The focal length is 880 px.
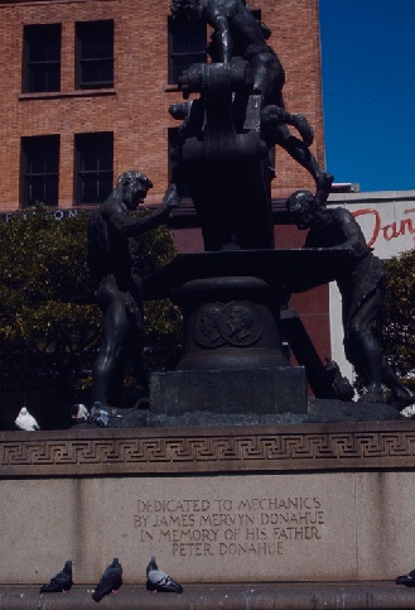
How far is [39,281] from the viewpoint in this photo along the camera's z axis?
22.4 meters

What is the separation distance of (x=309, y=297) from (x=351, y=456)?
23865 mm

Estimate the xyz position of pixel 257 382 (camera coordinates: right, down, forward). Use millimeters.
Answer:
(481, 734, 8337)

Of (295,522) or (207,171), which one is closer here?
(295,522)

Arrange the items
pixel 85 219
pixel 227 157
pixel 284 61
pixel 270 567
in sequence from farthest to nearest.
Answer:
pixel 284 61 → pixel 85 219 → pixel 227 157 → pixel 270 567

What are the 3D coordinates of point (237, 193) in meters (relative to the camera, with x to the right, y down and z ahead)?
(0.32, -1.16, 9.20)

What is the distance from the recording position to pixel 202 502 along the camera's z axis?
761 cm

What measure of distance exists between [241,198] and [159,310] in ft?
43.9

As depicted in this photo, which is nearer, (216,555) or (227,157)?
(216,555)

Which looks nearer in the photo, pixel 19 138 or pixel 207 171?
pixel 207 171

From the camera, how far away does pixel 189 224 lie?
30.4m

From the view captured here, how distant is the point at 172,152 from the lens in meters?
9.68

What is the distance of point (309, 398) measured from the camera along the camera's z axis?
8814 mm

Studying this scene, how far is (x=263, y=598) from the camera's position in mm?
6999

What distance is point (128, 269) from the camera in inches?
364

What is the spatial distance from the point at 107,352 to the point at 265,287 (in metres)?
1.74

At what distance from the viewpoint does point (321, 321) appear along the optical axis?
31028 millimetres

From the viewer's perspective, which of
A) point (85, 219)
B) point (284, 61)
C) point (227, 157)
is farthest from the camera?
point (284, 61)

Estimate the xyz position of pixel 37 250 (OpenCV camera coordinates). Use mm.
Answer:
(-4373, -1390, 22750)

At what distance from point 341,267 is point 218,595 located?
367 centimetres

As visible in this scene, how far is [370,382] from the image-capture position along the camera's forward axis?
8.86 metres

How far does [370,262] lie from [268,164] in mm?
1573

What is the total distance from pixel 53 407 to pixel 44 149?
9.66 meters
